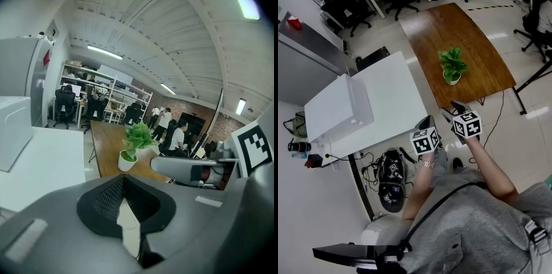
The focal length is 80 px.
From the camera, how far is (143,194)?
0.234 ft

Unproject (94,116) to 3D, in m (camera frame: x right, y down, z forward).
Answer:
(-1.066, -0.529, 1.828)

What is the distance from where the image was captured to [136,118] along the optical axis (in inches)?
100.13

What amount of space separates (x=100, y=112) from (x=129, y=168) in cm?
187.6

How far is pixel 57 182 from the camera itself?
0.652 ft

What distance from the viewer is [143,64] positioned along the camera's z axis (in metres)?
2.754

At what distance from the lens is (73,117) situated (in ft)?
6.754

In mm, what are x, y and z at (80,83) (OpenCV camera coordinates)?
(-2028, -2009, 2216)

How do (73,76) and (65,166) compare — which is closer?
(65,166)

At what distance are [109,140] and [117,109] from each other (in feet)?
9.203

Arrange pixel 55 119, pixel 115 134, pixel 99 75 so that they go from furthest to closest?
pixel 99 75 > pixel 55 119 > pixel 115 134

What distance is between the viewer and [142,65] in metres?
2.959

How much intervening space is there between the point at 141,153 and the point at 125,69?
409.4 cm

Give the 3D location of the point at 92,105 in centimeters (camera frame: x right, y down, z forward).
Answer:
(-103.5, -76.1, 164.3)

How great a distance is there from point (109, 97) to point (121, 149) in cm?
292.8

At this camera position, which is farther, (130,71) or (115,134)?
(130,71)

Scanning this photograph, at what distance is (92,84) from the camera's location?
2295mm

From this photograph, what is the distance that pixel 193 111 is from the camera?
3787 mm

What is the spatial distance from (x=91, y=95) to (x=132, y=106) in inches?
48.78

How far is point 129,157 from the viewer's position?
17.88 inches

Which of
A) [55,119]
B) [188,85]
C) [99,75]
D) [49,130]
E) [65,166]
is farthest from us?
[188,85]

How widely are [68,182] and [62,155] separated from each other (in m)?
0.169

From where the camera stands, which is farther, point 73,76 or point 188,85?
point 188,85
